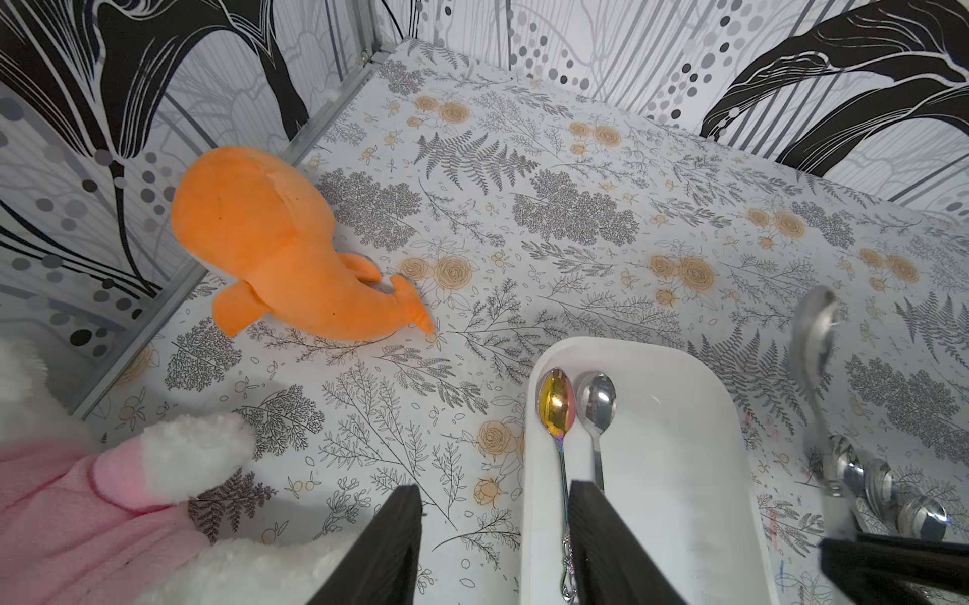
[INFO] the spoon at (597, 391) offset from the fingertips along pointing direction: 17 centimetres
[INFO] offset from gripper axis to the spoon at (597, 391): 9 centimetres right, then 11 centimetres down
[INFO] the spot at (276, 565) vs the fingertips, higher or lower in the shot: lower
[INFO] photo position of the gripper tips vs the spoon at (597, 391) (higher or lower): lower
